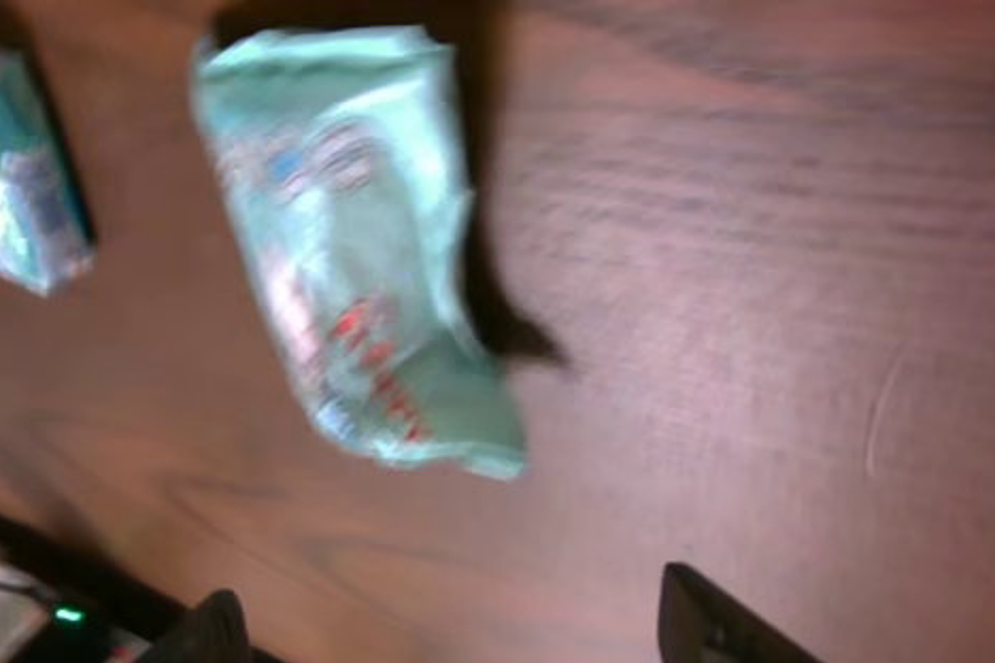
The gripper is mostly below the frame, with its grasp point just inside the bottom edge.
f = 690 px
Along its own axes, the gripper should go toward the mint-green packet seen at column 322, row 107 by 2.2 centimeters left and 6.4 centimeters up.
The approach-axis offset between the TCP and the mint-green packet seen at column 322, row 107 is 7.0 centimeters.
